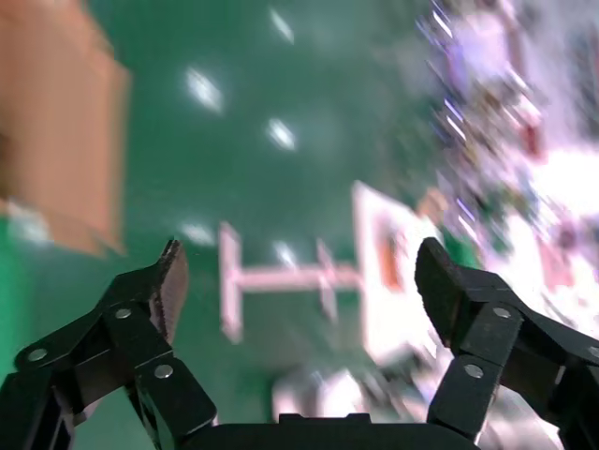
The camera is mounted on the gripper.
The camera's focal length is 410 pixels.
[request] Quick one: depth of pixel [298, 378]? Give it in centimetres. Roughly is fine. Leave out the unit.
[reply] 85
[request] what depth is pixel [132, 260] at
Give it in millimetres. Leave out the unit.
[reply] 539
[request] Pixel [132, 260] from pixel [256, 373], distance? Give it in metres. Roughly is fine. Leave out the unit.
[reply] 0.34
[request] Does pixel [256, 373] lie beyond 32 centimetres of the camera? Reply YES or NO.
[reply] YES.
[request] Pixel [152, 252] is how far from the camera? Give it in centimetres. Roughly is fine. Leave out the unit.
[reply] 57
